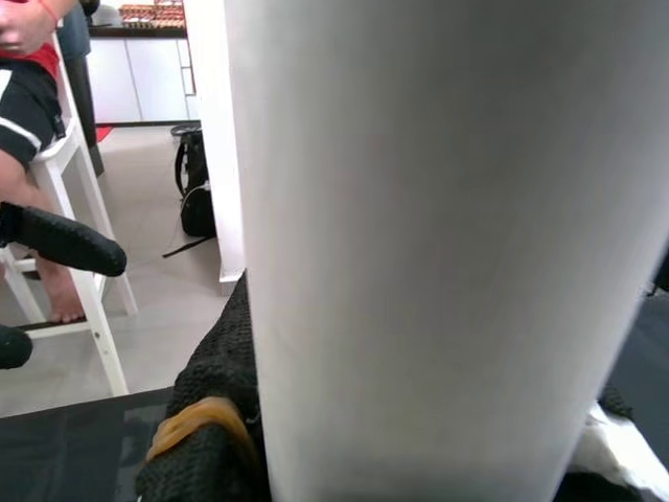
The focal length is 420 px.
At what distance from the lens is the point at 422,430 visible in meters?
0.06

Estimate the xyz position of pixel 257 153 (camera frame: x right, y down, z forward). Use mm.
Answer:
(-11, -13, 60)

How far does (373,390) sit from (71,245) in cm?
23.6

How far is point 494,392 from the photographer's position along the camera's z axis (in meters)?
0.06

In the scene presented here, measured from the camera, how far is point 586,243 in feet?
0.17

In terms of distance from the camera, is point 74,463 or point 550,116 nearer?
point 550,116

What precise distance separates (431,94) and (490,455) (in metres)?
0.05

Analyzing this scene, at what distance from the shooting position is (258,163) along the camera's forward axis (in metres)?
0.06

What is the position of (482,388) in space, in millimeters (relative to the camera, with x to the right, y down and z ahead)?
(21, 20, 57)

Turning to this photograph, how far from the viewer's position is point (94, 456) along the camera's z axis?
0.672ft

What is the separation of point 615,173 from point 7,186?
989 mm

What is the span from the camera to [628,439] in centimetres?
6.5

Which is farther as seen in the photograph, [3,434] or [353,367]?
[3,434]

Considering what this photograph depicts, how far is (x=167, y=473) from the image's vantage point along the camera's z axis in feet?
0.22

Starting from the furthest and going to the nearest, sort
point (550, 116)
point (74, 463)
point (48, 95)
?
point (48, 95) → point (74, 463) → point (550, 116)

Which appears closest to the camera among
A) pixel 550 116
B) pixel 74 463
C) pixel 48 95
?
pixel 550 116

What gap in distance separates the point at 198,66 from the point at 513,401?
118.9 cm

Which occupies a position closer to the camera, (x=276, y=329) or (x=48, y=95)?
(x=276, y=329)

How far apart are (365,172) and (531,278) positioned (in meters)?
0.03

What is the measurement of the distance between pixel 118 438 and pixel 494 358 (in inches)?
8.73

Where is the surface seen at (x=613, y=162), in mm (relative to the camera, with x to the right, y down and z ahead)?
(34, -10, 50)

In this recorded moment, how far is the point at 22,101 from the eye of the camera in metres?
0.82

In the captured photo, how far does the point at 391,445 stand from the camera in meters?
0.06
